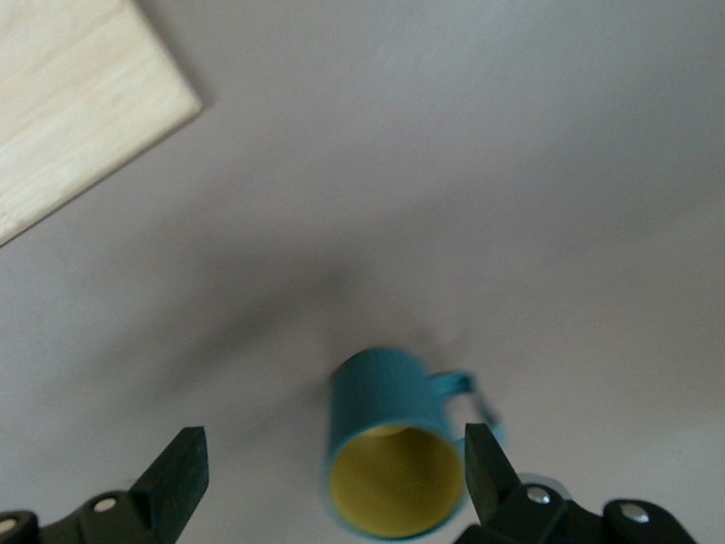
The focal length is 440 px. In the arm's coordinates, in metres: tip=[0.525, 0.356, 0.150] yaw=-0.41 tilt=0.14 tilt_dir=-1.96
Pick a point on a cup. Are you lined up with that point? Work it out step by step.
Cup: pixel (393, 484)
Where the gripper would land: (346, 306)
Offset right in the image ≈ 0.028 m
Offset up in the image ≈ -0.089 m
Image right, in the arm's axes = (cos(yaw), sin(yaw)) = (cos(-0.41), sin(-0.41)) = (0.917, -0.399)
Image up, in the arm's axes = (-sin(yaw), cos(yaw)) = (0.399, 0.917)
Move = offset right × image right + offset up × image up = 0.028 × (0.917, -0.399) + (-0.089) × (0.399, 0.917) = (-0.010, -0.093) m
Goal = tip + move = (0.525, 0.356) + (-0.010, -0.093) = (0.515, 0.263) m
Distance to move = √((-0.010)² + (-0.093)²) = 0.094 m
Lined up (within 0.02 m)? 0.094 ≥ 0.02, so no
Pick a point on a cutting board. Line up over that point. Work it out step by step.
Cutting board: pixel (94, 87)
Where the gripper would land: (346, 306)
Offset right in the image ≈ -0.138 m
Offset up in the image ≈ 0.140 m
Image right, in the arm's axes = (cos(yaw), sin(yaw)) = (cos(-0.41), sin(-0.41)) = (0.917, -0.399)
Image up, in the arm's axes = (-sin(yaw), cos(yaw)) = (0.399, 0.917)
Move = offset right × image right + offset up × image up = -0.138 × (0.917, -0.399) + 0.140 × (0.399, 0.917) = (-0.071, 0.183) m
Goal = tip + move = (0.525, 0.356) + (-0.071, 0.183) = (0.454, 0.539) m
Distance to move = √((-0.071)² + 0.183²) = 0.196 m
Already lined up (within 0.02 m)? 0.196 ≥ 0.02, so no
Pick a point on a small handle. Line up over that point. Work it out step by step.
Small handle: pixel (449, 384)
Where the gripper would land: (346, 306)
Offset right in the image ≈ 0.072 m
Offset up in the image ≈ -0.057 m
Image right, in the arm's axes = (cos(yaw), sin(yaw)) = (cos(-0.41), sin(-0.41)) = (0.917, -0.399)
Image up, in the arm's axes = (-sin(yaw), cos(yaw)) = (0.399, 0.917)
Move = offset right × image right + offset up × image up = 0.072 × (0.917, -0.399) + (-0.057) × (0.399, 0.917) = (0.043, -0.081) m
Goal = tip + move = (0.525, 0.356) + (0.043, -0.081) = (0.568, 0.275) m
Distance to move = √(0.043² + (-0.081)²) = 0.092 m
Already lined up (within 0.02 m)? 0.092 ≥ 0.02, so no
